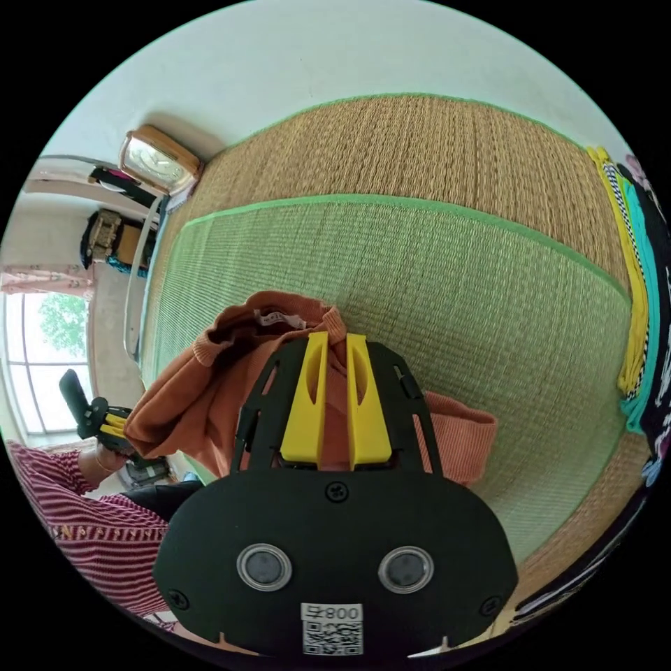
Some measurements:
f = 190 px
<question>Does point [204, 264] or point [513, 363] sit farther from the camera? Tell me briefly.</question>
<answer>Point [204, 264], I'd say.</answer>
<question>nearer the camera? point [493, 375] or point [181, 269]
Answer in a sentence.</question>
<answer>Point [493, 375] is the nearer one.</answer>
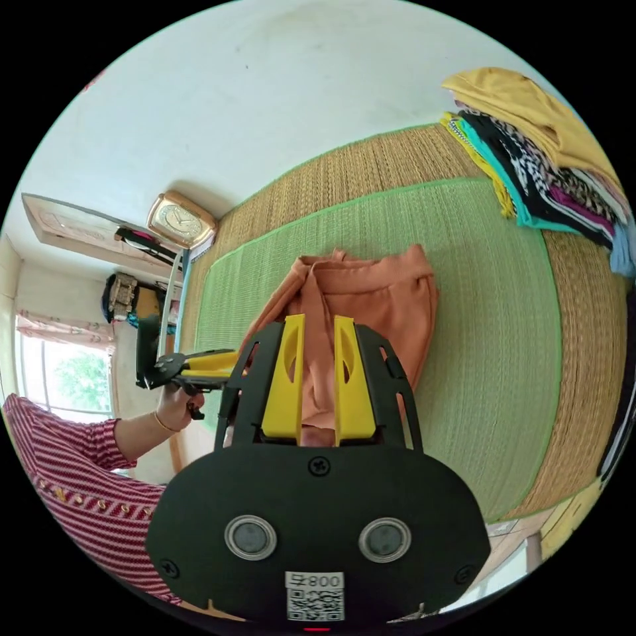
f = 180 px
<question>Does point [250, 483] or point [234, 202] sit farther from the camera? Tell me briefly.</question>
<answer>Point [234, 202], I'd say.</answer>
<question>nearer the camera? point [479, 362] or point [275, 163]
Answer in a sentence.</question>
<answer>Point [479, 362] is the nearer one.</answer>
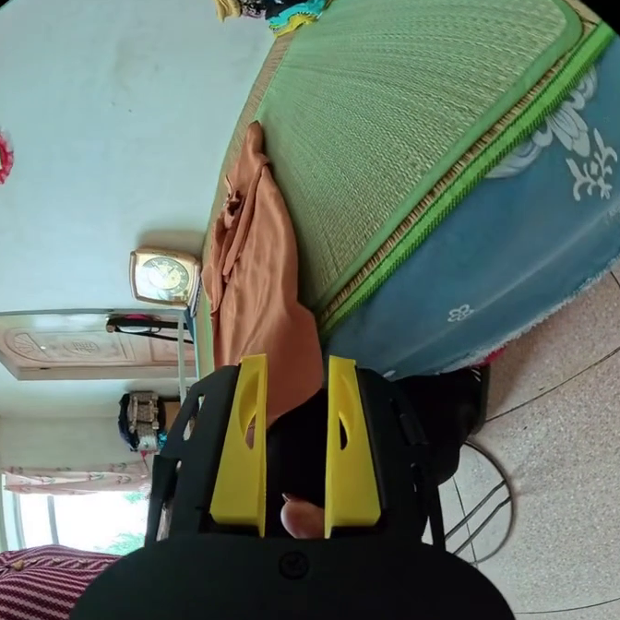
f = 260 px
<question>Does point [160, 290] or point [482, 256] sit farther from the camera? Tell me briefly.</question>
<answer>Point [160, 290], I'd say.</answer>
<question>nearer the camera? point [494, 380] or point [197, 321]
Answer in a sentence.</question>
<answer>Point [494, 380] is the nearer one.</answer>
